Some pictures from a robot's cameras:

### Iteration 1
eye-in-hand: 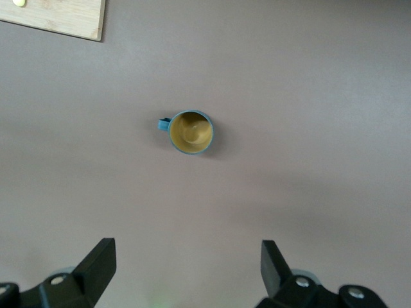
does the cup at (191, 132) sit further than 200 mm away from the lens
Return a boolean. true

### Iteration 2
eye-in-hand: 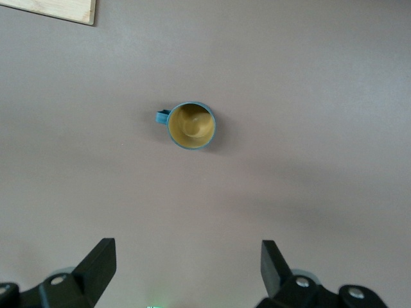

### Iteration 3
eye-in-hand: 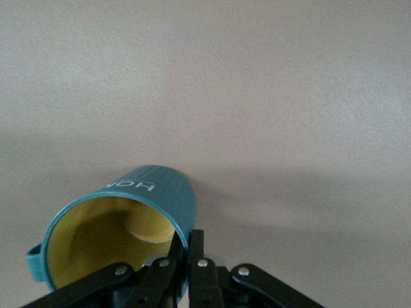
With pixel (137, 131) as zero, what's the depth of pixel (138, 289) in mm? -130
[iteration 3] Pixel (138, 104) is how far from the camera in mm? 218

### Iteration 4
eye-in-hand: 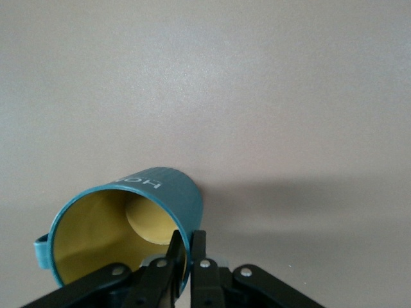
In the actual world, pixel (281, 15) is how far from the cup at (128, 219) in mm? 223
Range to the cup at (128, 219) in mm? 226
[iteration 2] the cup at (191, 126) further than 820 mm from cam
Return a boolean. false

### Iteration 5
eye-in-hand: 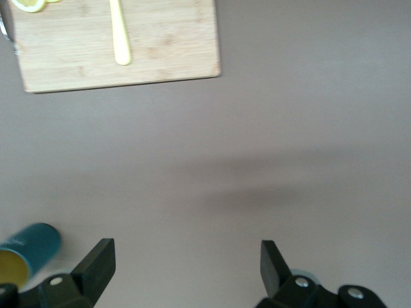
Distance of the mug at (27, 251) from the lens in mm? 391
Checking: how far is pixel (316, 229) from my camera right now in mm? 500
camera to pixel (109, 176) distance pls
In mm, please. 463
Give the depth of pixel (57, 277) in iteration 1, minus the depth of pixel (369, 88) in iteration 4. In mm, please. -99
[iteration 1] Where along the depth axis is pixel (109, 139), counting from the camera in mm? 559
